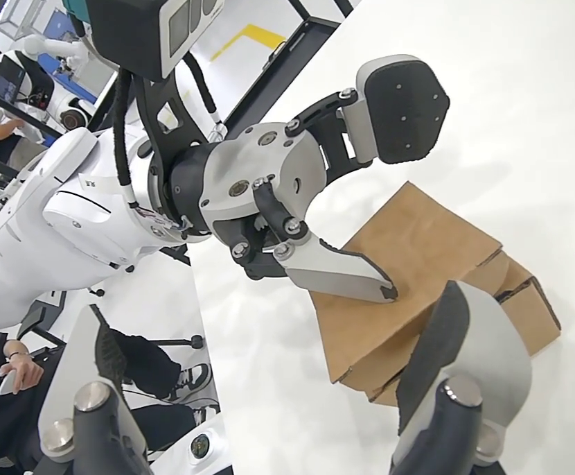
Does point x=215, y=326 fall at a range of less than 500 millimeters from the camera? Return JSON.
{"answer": true}
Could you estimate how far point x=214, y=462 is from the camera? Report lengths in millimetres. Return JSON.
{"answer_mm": 557}
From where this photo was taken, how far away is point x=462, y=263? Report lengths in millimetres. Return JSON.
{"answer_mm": 139}
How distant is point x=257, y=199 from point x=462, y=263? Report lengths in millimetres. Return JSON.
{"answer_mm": 96}
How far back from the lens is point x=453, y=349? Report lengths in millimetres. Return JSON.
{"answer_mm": 81}
